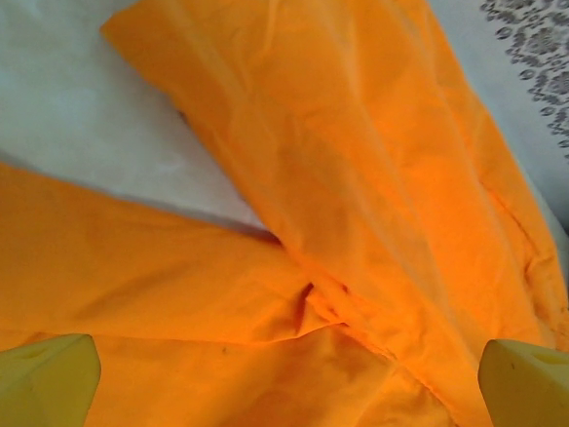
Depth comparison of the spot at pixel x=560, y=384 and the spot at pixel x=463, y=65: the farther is the spot at pixel x=463, y=65.
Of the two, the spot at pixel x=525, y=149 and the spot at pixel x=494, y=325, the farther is the spot at pixel x=525, y=149.
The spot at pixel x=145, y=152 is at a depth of 186 millimeters.
